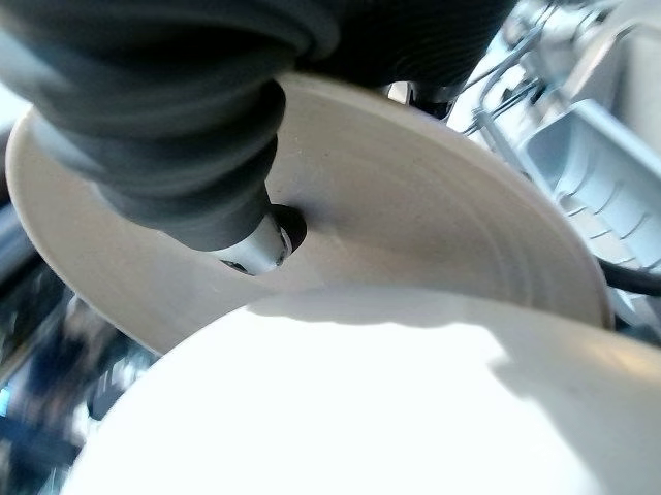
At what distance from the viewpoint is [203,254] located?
0.545 ft

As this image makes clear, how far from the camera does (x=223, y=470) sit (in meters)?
0.076

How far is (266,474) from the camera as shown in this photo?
0.073m

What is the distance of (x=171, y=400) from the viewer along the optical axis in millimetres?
97

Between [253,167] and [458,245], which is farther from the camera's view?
[458,245]

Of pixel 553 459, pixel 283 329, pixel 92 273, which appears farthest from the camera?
pixel 92 273

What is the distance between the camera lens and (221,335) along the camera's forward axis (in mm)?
110

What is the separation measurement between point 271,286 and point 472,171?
111mm

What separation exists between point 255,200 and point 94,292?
0.141m

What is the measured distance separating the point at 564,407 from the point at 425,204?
6.4 cm

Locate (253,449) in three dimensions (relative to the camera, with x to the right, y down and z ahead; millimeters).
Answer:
(-15, 44, 78)

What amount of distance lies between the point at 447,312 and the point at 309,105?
0.065m

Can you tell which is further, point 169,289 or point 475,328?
point 169,289

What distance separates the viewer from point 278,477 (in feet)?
0.238

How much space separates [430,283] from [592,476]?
8.0 cm

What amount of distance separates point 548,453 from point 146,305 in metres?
0.189

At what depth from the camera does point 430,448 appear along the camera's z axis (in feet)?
0.229

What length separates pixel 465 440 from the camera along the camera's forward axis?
0.226 feet

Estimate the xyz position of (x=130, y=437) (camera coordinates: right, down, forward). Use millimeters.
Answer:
(-52, 49, 93)

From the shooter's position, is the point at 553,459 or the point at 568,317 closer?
the point at 553,459

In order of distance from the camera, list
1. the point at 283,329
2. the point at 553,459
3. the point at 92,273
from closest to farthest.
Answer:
the point at 553,459 < the point at 283,329 < the point at 92,273

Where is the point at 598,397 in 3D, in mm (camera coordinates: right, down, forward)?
(59, 28, 68)

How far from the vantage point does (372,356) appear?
0.281ft
